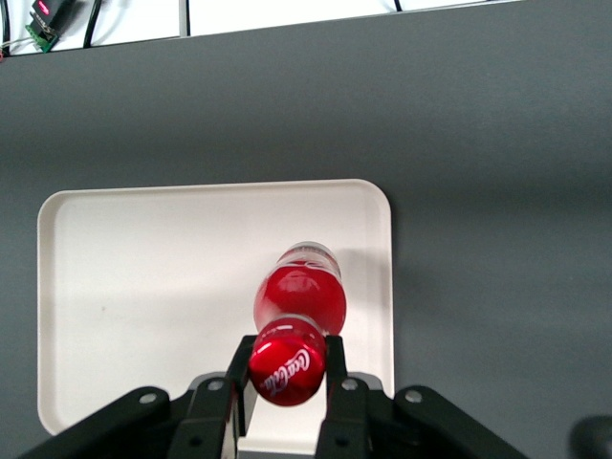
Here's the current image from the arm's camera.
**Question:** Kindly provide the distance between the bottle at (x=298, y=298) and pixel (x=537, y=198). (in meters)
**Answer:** They're about 0.290 meters apart.

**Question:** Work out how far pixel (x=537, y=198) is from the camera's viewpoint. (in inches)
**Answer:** Around 13.6 inches.

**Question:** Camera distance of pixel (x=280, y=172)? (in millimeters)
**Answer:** The camera is 376 millimeters from pixel (x=280, y=172).

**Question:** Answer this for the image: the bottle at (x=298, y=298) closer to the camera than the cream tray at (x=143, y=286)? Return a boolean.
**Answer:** True

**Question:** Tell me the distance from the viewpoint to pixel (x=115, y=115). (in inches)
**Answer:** It's 15.7 inches away.

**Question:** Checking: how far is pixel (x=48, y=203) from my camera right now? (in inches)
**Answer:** That's 15.9 inches.

